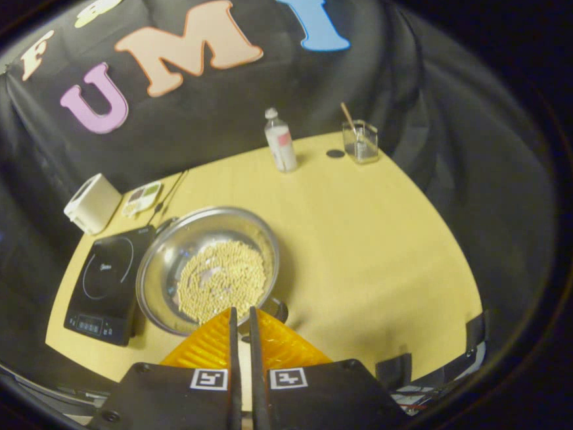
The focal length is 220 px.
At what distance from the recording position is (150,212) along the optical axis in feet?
1.829

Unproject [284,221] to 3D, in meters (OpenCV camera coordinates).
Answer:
(-0.003, 0.016, 0.430)

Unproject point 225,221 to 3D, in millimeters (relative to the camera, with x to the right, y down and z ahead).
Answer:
(-111, 13, 373)

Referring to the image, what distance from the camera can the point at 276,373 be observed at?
60 millimetres

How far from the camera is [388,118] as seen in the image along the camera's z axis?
2.120 ft

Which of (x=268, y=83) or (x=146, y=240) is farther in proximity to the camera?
(x=268, y=83)

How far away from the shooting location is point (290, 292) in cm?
31.4

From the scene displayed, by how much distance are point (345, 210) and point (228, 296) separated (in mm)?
288

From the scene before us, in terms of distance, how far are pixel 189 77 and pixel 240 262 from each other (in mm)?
586

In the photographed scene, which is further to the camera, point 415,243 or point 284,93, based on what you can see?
point 284,93

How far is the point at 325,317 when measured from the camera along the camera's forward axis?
0.900 ft

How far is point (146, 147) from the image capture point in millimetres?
586

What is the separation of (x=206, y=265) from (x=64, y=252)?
0.836 metres

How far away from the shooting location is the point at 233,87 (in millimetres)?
502

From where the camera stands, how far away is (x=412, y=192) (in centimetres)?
41.5

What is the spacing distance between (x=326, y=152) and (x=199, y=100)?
0.418 meters

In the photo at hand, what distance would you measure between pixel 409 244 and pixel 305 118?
522mm

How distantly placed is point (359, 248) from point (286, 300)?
0.515ft

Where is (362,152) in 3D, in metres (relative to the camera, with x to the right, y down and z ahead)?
(0.199, -0.178, 0.495)

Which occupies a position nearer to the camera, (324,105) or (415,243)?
(415,243)

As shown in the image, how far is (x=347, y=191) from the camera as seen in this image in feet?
1.507
